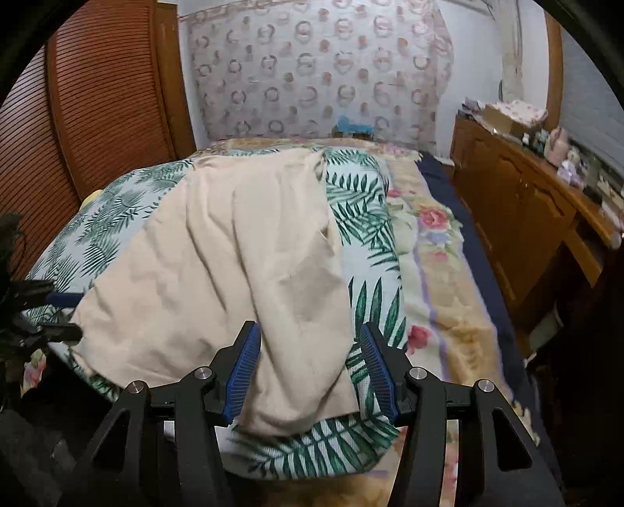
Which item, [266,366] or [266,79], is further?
[266,79]

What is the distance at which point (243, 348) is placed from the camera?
9.6 centimetres

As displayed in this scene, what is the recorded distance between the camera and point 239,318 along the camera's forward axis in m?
0.142

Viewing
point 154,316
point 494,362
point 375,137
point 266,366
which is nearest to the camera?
point 266,366

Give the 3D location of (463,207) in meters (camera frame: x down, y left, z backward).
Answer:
(-0.240, -0.598, -0.787)

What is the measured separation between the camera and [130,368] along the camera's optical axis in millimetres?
117

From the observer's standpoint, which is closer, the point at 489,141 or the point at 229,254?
the point at 229,254

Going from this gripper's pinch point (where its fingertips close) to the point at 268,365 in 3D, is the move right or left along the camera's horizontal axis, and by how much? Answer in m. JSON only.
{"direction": "left", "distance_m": 0.022}

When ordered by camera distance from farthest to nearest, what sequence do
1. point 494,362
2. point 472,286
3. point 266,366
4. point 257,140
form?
point 257,140 > point 472,286 > point 494,362 > point 266,366

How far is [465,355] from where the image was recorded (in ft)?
1.318

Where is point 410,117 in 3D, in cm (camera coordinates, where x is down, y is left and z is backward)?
(-124.9, -83.9, -160.4)

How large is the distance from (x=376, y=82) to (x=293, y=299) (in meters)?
2.101

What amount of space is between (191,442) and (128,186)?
476 millimetres

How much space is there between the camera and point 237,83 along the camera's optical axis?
1.635 metres

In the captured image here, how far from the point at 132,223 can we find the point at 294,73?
204.0 cm

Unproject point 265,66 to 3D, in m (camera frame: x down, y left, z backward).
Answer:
(-1.718, 0.365, -1.510)

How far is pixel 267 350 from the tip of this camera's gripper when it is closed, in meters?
0.025

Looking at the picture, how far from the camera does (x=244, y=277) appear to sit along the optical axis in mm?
160

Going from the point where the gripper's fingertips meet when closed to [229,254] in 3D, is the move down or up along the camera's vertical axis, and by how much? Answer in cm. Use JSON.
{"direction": "up", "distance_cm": 4.7}

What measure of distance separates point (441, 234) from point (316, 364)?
69.4 cm

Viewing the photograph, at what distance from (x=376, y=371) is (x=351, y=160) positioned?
30.6 cm

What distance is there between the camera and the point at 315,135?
1.913 m

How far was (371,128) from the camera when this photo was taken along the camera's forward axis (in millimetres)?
1718

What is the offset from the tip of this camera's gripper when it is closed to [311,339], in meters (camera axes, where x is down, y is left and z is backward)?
(0.003, 0.000, -0.003)

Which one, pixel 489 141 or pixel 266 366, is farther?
pixel 489 141

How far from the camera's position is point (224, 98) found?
5.714 ft
